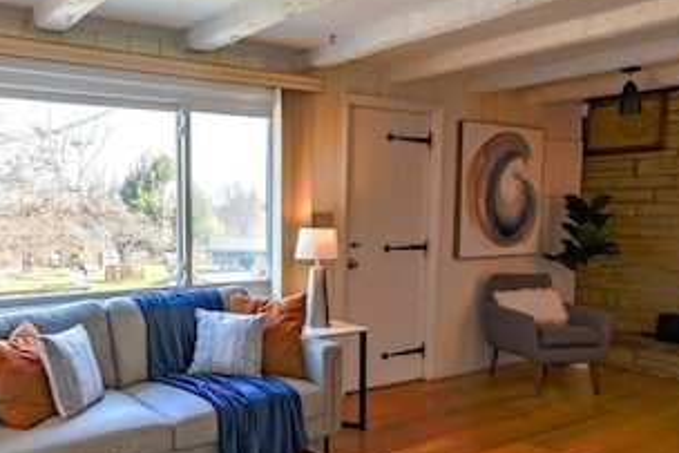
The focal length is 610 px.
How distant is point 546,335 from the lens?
4674mm

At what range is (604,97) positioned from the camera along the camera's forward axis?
5646 millimetres

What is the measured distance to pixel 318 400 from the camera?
3055mm

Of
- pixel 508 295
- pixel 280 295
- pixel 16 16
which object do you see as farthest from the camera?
pixel 508 295

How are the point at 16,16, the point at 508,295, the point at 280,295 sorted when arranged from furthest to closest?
the point at 508,295 → the point at 280,295 → the point at 16,16

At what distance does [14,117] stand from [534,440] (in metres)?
3.34

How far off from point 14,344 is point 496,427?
111 inches

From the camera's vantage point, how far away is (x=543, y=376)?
471 cm

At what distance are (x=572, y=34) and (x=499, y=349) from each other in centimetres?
248

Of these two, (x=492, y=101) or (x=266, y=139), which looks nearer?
(x=266, y=139)

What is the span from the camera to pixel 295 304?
334 centimetres

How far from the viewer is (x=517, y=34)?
3849mm

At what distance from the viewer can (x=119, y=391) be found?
2.76 metres

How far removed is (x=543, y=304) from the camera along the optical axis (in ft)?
16.8

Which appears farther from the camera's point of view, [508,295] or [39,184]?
[508,295]

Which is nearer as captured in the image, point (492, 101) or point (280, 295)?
point (280, 295)

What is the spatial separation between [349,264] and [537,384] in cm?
162

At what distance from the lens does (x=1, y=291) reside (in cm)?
286

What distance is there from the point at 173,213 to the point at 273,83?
98 cm

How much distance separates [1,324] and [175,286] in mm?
1125

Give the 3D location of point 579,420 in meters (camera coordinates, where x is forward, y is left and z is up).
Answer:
(4.07, -1.41, -1.21)

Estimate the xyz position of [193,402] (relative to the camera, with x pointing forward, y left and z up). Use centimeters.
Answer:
(265, 67, -80)

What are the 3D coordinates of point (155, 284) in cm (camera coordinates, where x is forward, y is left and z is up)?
(349, 111, -35)
